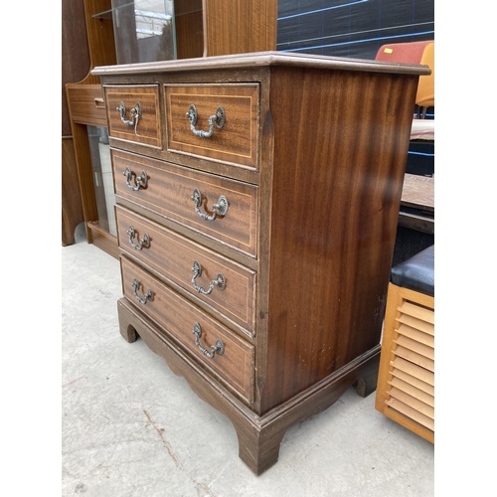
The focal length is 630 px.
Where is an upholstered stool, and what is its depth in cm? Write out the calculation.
Position in the image: (409, 346)
Endpoints: (407, 427), (413, 256)
Size in pixels = √((413 - 407)² + (427 - 256)²) = 171 px
Physical size ≈ 33.0 cm
Depth = focal length × physical size / size in pixels = 630 × 33.0 / 171 = 121.6 cm
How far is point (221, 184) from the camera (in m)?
1.08
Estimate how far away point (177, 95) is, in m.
1.12
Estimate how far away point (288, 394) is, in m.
1.21
